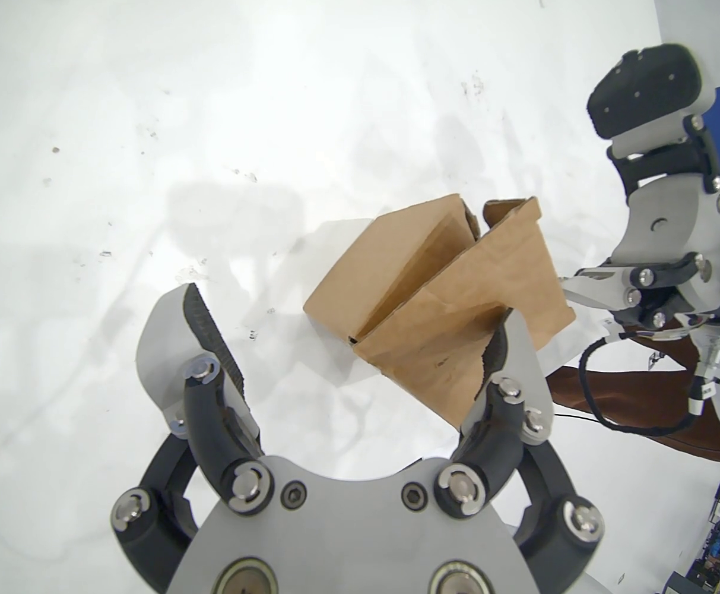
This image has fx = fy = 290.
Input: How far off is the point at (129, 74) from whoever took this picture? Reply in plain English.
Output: The camera sees the point at (129, 74) at a depth of 12.7 centimeters.
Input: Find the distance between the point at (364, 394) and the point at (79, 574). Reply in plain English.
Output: The segment joining the point at (364, 394) and the point at (79, 574) has a length of 20.7 centimeters.
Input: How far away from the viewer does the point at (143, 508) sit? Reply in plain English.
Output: Looking through the camera, the point at (143, 508) is about 6.4 centimeters away.
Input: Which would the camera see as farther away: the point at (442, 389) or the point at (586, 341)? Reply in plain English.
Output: Of the pair the point at (442, 389) and the point at (586, 341), the one farther out is the point at (586, 341).
